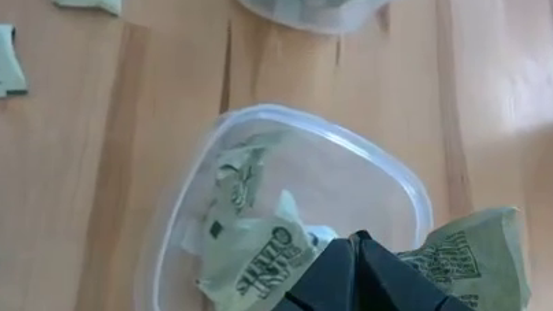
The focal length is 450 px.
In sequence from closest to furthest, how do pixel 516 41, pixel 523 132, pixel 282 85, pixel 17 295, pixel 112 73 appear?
1. pixel 17 295
2. pixel 112 73
3. pixel 282 85
4. pixel 523 132
5. pixel 516 41

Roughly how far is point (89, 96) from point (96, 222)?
1.97 inches

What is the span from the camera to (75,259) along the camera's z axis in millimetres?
164

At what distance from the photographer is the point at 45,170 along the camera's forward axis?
0.171 m

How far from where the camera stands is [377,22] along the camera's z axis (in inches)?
9.63

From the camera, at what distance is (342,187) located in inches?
6.59

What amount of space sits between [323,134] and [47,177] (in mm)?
102

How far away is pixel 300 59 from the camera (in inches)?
8.70

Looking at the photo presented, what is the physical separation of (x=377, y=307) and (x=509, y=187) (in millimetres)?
195

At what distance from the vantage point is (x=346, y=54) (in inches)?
9.11

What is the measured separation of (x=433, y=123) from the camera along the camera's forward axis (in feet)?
0.772

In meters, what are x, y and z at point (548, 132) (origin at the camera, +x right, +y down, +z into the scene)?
(0.169, -0.015, 0.263)

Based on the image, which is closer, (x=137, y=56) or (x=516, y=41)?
(x=137, y=56)

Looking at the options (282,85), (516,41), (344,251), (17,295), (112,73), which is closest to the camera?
(344,251)

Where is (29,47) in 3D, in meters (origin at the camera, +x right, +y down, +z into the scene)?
(-0.093, -0.041, 0.183)

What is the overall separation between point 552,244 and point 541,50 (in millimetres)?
131

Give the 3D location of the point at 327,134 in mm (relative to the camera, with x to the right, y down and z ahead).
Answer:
(18, -7, 150)

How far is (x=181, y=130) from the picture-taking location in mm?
192

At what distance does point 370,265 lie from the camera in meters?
0.088

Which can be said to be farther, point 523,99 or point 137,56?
point 523,99

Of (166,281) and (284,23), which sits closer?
(166,281)

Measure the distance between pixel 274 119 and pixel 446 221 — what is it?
12.2 cm
